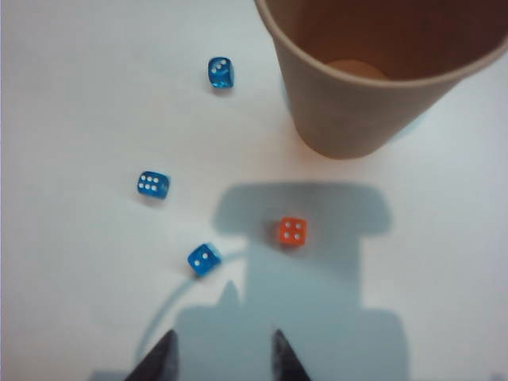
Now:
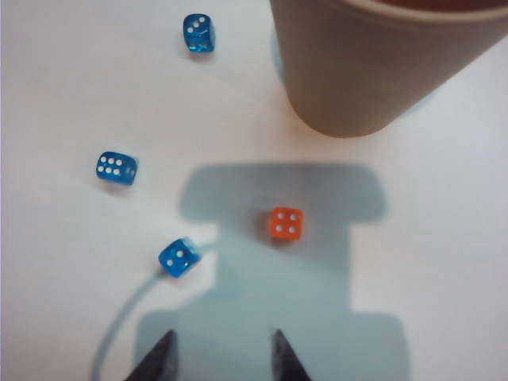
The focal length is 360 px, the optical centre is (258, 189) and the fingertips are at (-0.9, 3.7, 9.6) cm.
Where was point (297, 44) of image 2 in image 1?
[298, 92]
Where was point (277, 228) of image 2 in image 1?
[285, 235]
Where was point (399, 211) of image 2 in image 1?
[402, 222]
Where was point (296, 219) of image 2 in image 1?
[301, 228]
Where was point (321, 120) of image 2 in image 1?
[324, 146]
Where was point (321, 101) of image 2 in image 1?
[321, 132]
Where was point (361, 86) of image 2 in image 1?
[350, 123]
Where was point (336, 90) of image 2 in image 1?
[332, 125]
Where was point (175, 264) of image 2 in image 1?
[201, 264]
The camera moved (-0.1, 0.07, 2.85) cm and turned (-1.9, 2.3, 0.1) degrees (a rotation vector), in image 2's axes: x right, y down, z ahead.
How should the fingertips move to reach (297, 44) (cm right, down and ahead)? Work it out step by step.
Match in image 1: (298, 92)
Lens distortion: small
Corrected for the turn = (298, 92) rotated by (1.9, -2.3, -0.1) degrees = (284, 79)
Shift in y = 79 − 44 = 35 px
Pixels from centre = 79 − 189 = -110 px
Depth = (focal length × move down − pixels from centre × move ahead) ÷ shift = (360 × 0.07 − (-110) × 2.85) ÷ 35 = (25.2 − (-313.5)) ÷ 35 = 338.7 ÷ 35 = 9.7 cm
Right of the camera = (x − centre x) × depth ÷ focal length = (297 − 258) × 9.7 ÷ 360 = 1.1 cm
Down from the camera = (y − centre y) × depth ÷ focal length = (44 − 189) × 9.7 ÷ 360 = -3.9 cm
From the fingertips = (right, down, depth) − fingertips = (1.1, -3.9, 9.7) − (-0.9, 3.7, 9.6) = (2.0, -7.6, 0.1) cm
Between the fingers? no
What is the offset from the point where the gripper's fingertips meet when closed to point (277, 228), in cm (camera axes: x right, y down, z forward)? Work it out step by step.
Match in image 1: (285, 235)
Lens distortion: small
Corrected for the turn = (285, 235) rotated by (1.9, -2.3, -0.1) degrees = (270, 223)
Shift in x = 270 − 277 = -7 px, too small to triangulate
Estimated depth ≈ 13.6 cm
Right of the camera = (x − centre x) × depth ÷ focal length = (277 − 258) × 13.6 ÷ 360 = 0.7 cm
Down from the camera = (y − centre y) × depth ÷ focal length = (228 − 189) × 13.6 ÷ 360 = 1.5 cm
From the fingertips = (right, down, depth) − fingertips = (0.7, 1.5, 13.6) − (-0.9, 3.7, 9.6) = (1.6, -2.2, 4.0) cm
Between the fingers? no
